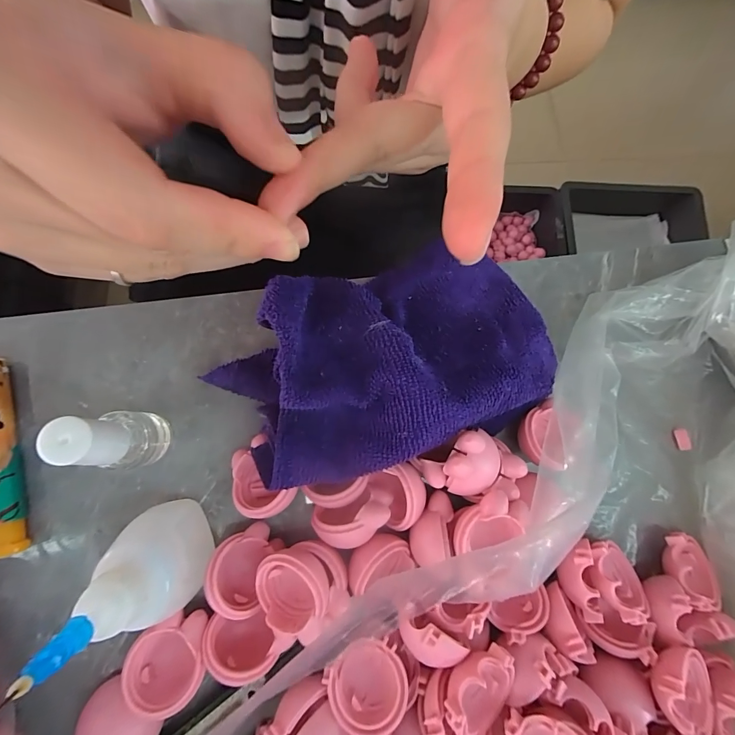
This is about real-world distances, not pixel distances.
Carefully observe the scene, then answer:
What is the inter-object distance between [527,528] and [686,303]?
0.430ft

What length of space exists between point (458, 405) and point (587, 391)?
7.3cm

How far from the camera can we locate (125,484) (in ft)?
0.529

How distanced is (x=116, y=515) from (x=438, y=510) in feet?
0.450

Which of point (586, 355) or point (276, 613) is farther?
point (586, 355)

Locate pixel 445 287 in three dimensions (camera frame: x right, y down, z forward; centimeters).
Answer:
(3.7, -3.8, 17.6)

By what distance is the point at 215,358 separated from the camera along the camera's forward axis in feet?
0.571

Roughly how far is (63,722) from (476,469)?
0.187 metres

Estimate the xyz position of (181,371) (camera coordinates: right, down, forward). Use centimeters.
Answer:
(-8.6, 0.2, 17.1)

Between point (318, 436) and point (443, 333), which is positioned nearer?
point (318, 436)

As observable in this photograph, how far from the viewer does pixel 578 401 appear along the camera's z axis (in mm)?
173

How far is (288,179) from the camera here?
112 millimetres

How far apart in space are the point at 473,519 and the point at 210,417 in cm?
12.1

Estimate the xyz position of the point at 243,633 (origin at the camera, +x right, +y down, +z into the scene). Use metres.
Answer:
(-0.051, 0.108, 0.151)

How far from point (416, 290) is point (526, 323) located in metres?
0.054

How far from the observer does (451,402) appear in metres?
0.143

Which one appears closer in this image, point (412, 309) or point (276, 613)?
point (276, 613)

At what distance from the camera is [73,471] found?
0.523 feet

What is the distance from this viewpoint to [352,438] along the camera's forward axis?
0.488 ft

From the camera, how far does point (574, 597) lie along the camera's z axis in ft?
0.526

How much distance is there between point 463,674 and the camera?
134mm
